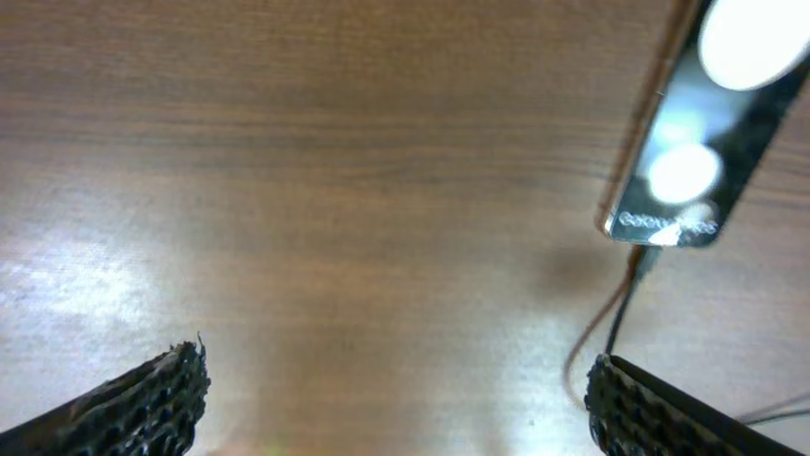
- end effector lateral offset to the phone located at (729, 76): 16cm to the right
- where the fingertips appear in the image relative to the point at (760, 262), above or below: below
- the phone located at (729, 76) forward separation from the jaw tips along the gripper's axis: 14cm
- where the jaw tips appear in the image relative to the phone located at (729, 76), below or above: below
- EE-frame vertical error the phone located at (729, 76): 5cm up
